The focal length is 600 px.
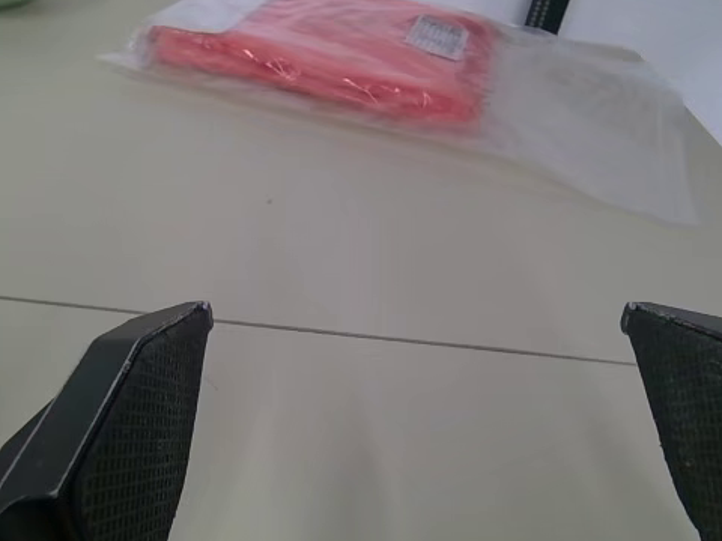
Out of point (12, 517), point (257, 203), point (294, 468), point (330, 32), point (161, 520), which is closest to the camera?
point (12, 517)

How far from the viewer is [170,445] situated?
3.07 inches

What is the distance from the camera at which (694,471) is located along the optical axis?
82mm

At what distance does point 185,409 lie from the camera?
85 millimetres

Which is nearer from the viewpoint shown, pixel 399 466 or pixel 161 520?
pixel 161 520

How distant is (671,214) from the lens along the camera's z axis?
1.251ft

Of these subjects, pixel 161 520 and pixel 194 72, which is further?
pixel 194 72

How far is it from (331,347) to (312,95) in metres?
0.225

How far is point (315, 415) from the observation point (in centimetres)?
20.6

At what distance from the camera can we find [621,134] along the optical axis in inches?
17.89

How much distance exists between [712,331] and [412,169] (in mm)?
297

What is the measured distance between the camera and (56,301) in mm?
225

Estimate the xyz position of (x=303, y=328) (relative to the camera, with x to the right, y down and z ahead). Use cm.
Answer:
(-2.4, 2.4, 24.2)

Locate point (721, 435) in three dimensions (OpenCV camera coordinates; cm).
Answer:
(4.6, 2.1, 7.7)

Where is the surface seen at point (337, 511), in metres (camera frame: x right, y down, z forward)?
(-0.007, 0.074, 0.177)

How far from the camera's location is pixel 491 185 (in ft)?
1.212

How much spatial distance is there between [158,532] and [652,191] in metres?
0.400

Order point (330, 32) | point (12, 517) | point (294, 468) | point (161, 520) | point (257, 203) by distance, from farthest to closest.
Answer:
point (330, 32), point (257, 203), point (294, 468), point (161, 520), point (12, 517)

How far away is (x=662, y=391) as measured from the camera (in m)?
0.092

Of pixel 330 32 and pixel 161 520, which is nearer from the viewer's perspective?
pixel 161 520

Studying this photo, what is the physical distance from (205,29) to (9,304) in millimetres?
261

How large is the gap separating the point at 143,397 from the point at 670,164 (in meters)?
0.448

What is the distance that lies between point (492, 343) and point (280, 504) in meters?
0.119
